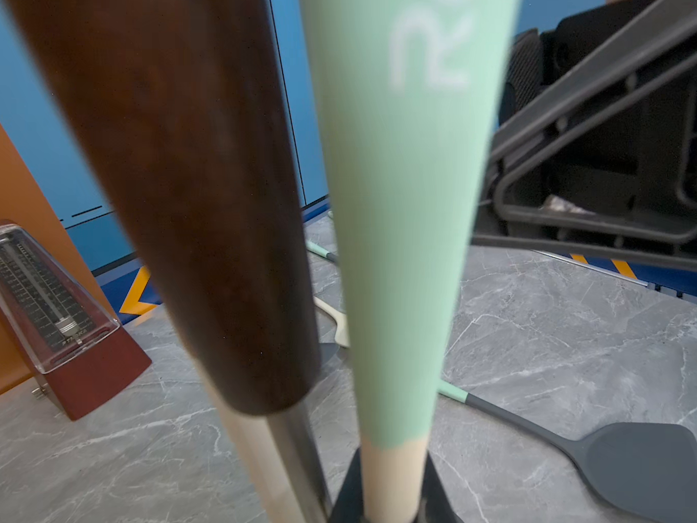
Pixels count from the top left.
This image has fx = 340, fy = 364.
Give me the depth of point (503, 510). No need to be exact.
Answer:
28 centimeters
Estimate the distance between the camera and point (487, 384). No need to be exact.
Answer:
39 centimeters
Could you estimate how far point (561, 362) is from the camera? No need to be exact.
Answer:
39 centimeters
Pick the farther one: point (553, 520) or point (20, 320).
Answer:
point (20, 320)
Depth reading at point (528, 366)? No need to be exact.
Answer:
40 centimeters
